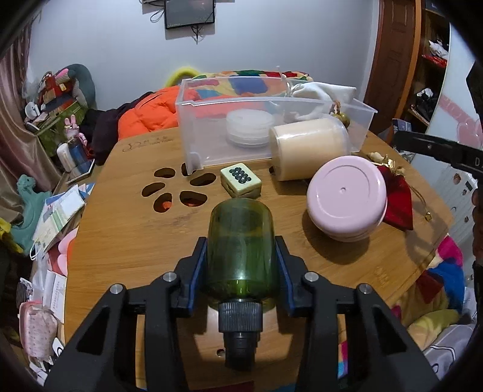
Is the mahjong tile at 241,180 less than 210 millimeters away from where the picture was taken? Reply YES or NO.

YES.

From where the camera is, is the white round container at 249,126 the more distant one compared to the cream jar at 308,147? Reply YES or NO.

YES.

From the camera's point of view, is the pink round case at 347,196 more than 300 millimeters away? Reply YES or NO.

NO.

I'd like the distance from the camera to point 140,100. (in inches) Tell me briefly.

The distance from the camera to point 140,100 is 28.2 inches.

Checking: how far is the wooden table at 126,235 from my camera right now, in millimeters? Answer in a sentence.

From where the picture was taken, the wooden table at 126,235 is about 134 millimeters away.

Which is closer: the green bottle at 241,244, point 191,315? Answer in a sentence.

Between the green bottle at 241,244 and point 191,315, the one that comes first in depth is point 191,315.

